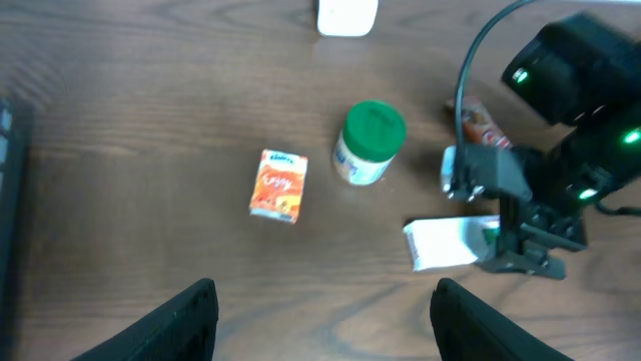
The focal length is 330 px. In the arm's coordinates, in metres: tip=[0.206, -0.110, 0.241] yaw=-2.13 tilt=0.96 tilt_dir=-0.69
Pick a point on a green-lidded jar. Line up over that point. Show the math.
Green-lidded jar: pixel (375, 129)
Where the gripper would land: (274, 336)
Offset right in the picture ≈ 0.085 m
Offset up in the picture ≈ 0.194 m
Picture right, in the arm's axes = (cos(yaw), sin(yaw)) = (cos(-2.13), sin(-2.13)) = (-0.531, -0.848)
Picture up, in the arm's axes = (-sin(yaw), cos(yaw)) = (0.848, -0.531)
Move = offset right · picture right + offset up · picture up = 0.085 · (-0.531, -0.848) + 0.194 · (0.848, -0.531) = (0.119, -0.175) m
Goal = tip + move = (0.206, -0.110) + (0.119, -0.175) = (0.325, -0.285) m
Distance to move = √(0.119² + (-0.175)²) = 0.212 m
Lined up before moving (within 0.02 m)? 0.212 ≥ 0.02, so no
